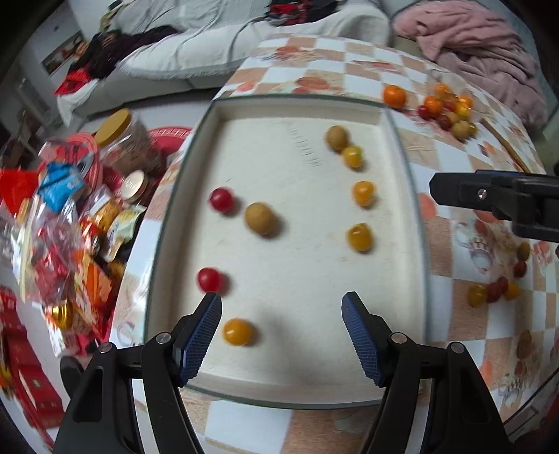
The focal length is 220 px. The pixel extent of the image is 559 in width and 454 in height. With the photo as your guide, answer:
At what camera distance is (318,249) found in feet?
0.575

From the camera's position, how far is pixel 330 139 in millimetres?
195

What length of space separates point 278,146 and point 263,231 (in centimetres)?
10.6

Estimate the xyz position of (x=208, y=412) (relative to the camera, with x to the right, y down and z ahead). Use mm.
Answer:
(-62, 148, 131)

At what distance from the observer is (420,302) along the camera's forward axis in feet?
0.439

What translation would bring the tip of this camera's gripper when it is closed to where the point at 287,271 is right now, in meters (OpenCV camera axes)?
(0.005, -0.008, 0.040)

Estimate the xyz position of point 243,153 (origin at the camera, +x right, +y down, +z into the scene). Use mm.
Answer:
(-41, -92, 217)

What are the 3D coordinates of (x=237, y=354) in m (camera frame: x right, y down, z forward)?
(-0.035, 0.092, 0.151)

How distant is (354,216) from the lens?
0.184 m

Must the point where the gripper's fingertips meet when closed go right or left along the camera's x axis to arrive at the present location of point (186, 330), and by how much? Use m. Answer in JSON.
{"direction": "left", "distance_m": 0.039}

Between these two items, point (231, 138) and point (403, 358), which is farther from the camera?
point (231, 138)

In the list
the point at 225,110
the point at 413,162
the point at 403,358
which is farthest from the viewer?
the point at 225,110

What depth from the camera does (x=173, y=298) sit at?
167 mm

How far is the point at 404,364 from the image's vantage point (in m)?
0.057

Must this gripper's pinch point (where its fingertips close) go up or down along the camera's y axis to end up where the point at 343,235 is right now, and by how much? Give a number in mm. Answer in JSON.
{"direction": "up", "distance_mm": 37}

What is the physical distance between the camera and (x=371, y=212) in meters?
0.185

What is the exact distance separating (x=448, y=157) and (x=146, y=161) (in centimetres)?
58.5

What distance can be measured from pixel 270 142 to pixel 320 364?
22.0 cm

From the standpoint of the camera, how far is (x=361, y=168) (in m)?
0.203

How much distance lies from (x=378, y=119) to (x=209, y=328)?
0.275 m

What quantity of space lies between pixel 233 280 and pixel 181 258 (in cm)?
5.5

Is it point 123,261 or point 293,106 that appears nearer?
point 293,106

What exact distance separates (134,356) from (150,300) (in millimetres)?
86

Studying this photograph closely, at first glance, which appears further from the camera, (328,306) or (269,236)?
(269,236)

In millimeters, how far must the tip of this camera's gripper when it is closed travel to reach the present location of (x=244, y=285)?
49

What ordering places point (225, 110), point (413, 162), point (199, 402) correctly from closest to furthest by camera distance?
point (199, 402)
point (413, 162)
point (225, 110)

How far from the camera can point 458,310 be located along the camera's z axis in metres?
0.149
